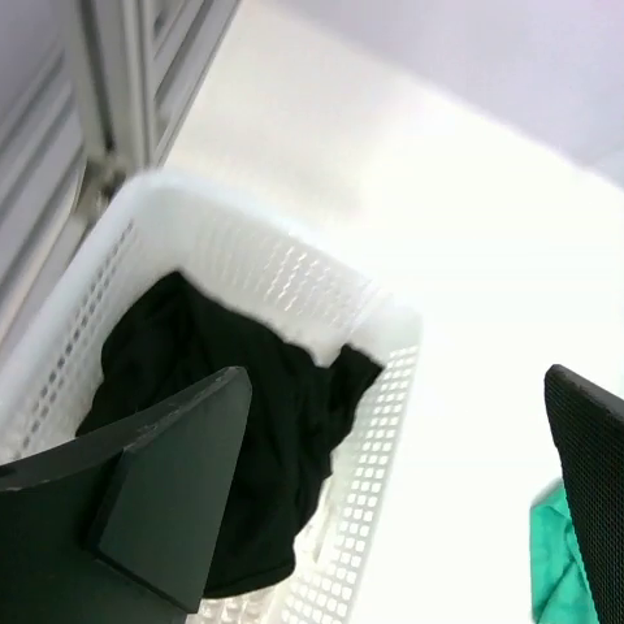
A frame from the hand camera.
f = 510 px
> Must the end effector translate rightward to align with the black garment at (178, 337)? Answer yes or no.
No
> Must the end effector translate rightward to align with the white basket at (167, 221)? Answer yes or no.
No
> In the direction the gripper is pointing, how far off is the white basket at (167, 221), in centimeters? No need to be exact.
Around 22 centimeters to go.
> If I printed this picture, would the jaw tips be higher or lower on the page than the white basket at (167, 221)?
In the picture, the jaw tips appear lower than the white basket at (167, 221).
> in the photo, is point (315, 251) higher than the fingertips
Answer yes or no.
Yes.
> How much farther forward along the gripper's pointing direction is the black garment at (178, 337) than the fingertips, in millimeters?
It's 136 millimeters.
